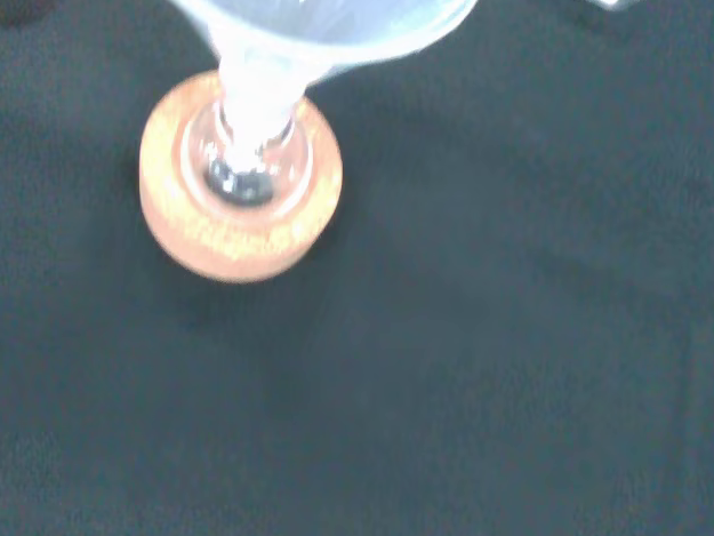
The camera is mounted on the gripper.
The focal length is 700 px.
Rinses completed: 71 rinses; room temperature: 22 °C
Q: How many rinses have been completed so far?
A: 71 rinses have been completed.
Q: is the camera less than 15cm away from the spot at (71, 401)
A: no
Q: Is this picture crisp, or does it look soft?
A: Soft and blurry
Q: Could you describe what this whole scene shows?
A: Clear glassware with a wide, pale, funnel-like top sits in a round orange-brown ring, seen from above. The surface around it is dark and mostly empty, with small parts of other things just visible at the top edge.
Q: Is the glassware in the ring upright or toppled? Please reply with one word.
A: Upright
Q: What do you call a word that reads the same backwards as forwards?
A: A palindrome
